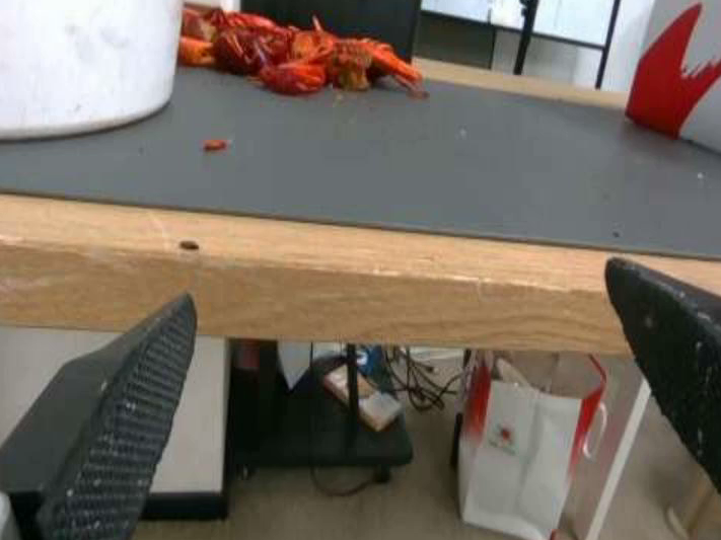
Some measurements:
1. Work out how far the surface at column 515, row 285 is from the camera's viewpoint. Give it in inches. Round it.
It's about 7 in away.
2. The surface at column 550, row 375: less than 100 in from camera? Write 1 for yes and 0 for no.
1
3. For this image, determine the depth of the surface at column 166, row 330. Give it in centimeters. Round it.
Around 10 cm.
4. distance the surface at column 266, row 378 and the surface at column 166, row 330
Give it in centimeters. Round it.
Approximately 104 cm.
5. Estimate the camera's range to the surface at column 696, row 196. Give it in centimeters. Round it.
I'd say 31 cm.
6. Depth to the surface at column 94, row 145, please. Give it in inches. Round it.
8 in or so.
